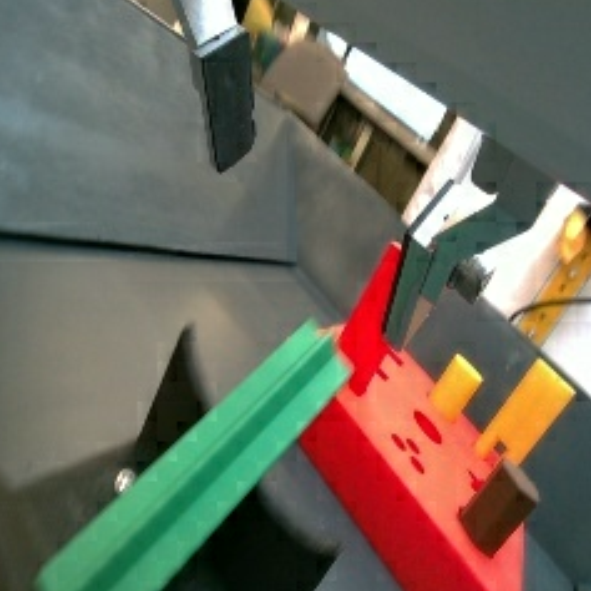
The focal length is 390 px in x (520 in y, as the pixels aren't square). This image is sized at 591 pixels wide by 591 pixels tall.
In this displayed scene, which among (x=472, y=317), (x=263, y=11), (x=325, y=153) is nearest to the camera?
(x=472, y=317)

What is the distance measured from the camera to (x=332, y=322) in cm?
58.7

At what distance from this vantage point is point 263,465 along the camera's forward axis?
0.582 ft

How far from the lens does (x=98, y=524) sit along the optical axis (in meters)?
0.157

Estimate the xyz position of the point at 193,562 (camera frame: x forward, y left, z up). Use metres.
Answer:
(0.205, 0.055, -0.107)

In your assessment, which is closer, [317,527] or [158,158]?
[317,527]

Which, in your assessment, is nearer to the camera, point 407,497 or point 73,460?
point 73,460

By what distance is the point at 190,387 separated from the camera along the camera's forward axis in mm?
215

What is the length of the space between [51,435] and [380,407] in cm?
26.0

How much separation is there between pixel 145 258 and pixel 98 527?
27.0cm

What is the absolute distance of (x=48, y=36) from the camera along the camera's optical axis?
13.25 inches

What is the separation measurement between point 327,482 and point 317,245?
0.372 m

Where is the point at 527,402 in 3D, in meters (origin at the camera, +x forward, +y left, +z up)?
(0.404, -0.241, -0.084)

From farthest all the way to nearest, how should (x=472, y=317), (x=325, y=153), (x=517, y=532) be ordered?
(x=325, y=153)
(x=472, y=317)
(x=517, y=532)

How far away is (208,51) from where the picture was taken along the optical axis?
136 mm

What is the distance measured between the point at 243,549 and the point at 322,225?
0.499m

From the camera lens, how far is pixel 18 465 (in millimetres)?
193

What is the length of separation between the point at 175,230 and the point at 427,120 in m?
1.761

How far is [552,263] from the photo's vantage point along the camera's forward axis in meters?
0.596

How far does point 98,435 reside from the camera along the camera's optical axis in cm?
23.1

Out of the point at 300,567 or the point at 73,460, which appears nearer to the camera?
the point at 300,567

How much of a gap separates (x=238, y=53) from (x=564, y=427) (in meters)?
0.537

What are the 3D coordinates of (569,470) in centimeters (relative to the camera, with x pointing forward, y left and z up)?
(48.4, -34.2, -16.4)
